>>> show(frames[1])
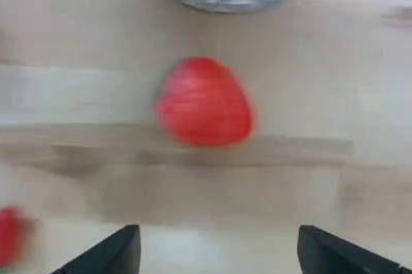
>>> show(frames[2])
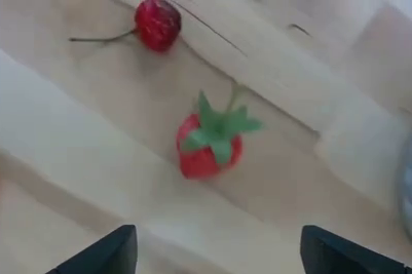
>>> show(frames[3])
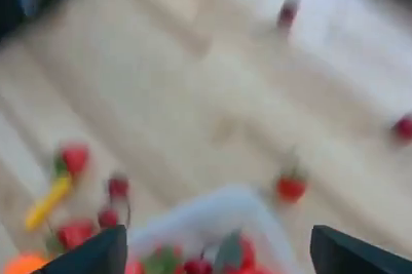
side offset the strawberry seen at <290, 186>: right: 7.5 cm
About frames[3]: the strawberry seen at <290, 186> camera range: 30.7 cm
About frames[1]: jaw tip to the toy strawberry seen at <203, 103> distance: 6.9 cm
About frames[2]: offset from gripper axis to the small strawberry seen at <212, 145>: left: 0.4 cm, then up: 1.9 cm
